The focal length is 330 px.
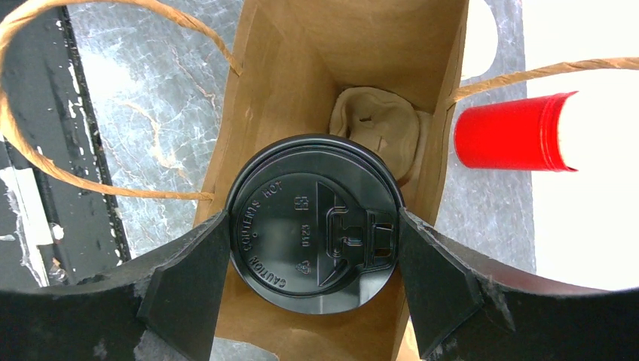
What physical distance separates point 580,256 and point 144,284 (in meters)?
0.79

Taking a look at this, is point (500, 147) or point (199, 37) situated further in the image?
point (500, 147)

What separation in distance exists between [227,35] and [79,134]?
0.18 meters

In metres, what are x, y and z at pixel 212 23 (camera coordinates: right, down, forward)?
(-0.113, -0.171, 0.349)

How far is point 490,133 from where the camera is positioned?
48.0cm

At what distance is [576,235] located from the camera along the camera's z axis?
0.63m

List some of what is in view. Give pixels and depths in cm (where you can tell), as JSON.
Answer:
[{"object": "beige wad", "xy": [373, 123]}, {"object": "takeout coffee", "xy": [312, 226], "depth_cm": 14.4}, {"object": "paper bag", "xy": [353, 44]}]

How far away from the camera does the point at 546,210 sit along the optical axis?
663 millimetres

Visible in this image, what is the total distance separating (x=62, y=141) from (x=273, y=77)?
0.712ft

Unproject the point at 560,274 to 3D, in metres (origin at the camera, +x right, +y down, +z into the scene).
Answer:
(0.500, 0.191, 0.666)

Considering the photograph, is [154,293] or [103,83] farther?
[103,83]

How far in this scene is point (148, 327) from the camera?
0.07 metres

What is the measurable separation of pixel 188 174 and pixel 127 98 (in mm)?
93

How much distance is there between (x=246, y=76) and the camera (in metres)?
0.20

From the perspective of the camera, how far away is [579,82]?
57.4 centimetres

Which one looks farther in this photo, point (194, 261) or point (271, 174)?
point (271, 174)

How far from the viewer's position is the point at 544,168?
1.447 feet

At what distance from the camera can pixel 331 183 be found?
14.2 cm
